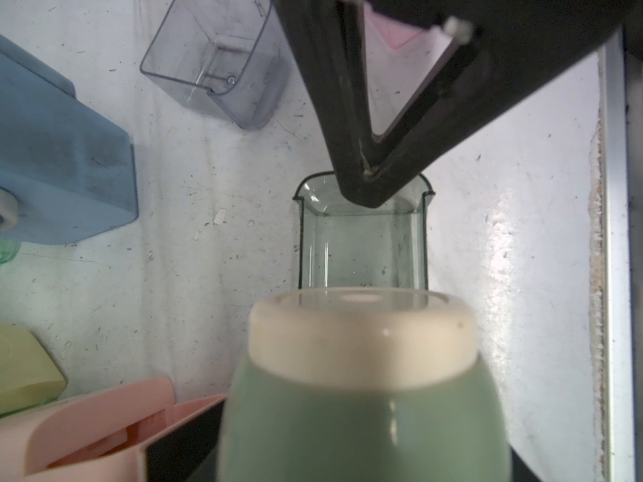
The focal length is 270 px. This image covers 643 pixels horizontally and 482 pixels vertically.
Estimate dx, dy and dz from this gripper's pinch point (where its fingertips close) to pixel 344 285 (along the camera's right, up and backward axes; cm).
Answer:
(0.0, 3.1, -3.2)

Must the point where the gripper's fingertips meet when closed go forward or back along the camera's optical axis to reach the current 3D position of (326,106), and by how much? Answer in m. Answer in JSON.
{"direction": "back", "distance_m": 0.019}

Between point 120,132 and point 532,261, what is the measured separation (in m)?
0.21

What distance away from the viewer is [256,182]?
147 millimetres

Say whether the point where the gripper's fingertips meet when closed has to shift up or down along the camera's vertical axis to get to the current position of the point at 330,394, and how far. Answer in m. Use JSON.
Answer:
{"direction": "up", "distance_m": 0.025}

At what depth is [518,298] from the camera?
11.0 cm

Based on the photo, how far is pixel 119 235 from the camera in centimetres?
15.9

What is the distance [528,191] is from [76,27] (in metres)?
0.29

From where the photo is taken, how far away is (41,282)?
0.16 m

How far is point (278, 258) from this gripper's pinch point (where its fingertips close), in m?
0.07

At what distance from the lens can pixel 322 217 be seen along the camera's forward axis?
136mm

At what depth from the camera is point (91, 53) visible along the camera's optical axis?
19.0cm

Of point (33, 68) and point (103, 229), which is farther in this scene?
point (103, 229)

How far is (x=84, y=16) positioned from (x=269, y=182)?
0.574 feet

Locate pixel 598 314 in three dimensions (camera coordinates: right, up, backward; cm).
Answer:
(11.7, -2.9, -10.2)

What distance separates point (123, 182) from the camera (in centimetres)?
15.0

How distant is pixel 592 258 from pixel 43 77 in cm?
24.1

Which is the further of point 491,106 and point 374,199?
point 374,199

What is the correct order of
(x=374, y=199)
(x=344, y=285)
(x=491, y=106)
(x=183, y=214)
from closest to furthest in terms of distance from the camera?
(x=491, y=106), (x=374, y=199), (x=344, y=285), (x=183, y=214)

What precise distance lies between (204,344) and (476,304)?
127mm

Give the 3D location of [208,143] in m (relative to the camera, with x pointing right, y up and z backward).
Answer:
(-0.061, 0.050, -0.158)

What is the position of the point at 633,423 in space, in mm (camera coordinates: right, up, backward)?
(123, -68, -93)

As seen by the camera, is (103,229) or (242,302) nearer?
(242,302)

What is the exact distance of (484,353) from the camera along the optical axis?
0.11m

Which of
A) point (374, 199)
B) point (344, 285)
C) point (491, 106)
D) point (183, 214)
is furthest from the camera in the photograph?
point (183, 214)

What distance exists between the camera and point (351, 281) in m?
0.13

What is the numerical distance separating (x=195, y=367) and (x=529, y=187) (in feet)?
0.58
